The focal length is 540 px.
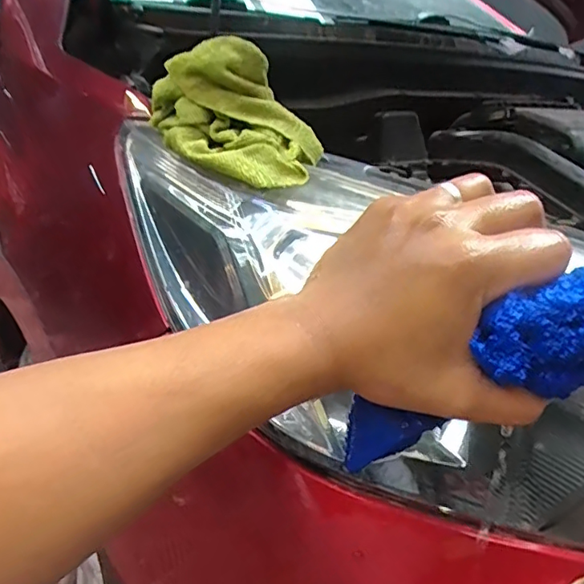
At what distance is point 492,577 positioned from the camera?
1.015 feet

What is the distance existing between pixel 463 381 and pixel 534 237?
73 mm

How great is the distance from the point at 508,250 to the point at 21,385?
216 mm

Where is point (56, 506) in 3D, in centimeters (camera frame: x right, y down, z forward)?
(-8.7, 7.9, 19.9)

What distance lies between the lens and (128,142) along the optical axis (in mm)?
481

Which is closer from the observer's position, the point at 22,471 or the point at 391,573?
the point at 22,471

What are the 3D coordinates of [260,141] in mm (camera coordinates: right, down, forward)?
(-22, -104, 372)

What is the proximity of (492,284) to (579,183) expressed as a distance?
559 millimetres

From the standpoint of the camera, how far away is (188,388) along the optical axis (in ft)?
0.764

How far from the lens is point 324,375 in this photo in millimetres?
259

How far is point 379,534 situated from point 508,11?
172.5 centimetres

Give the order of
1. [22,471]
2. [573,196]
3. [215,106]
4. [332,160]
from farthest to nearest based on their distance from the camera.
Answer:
[573,196] → [332,160] → [215,106] → [22,471]

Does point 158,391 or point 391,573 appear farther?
point 391,573

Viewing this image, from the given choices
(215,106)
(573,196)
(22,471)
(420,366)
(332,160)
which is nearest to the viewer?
(22,471)

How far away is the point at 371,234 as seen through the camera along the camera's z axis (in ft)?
0.930

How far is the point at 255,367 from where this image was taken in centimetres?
24.5

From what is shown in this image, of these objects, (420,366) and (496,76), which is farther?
(496,76)

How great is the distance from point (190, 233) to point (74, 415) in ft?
0.804

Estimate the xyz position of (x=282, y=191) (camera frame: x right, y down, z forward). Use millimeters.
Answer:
(-6, -68, 363)

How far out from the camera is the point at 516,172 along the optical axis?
76.2 centimetres

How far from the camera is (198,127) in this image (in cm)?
38.4

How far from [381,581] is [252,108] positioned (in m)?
0.322

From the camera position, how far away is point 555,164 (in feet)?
2.372
